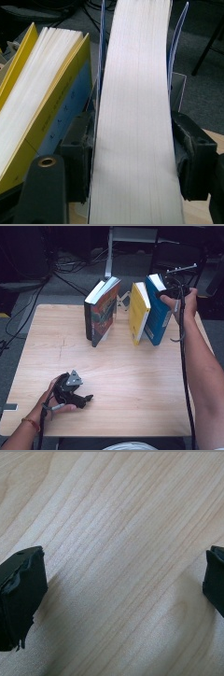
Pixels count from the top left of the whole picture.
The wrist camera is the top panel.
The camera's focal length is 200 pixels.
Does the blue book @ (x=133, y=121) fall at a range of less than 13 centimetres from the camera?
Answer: Yes.
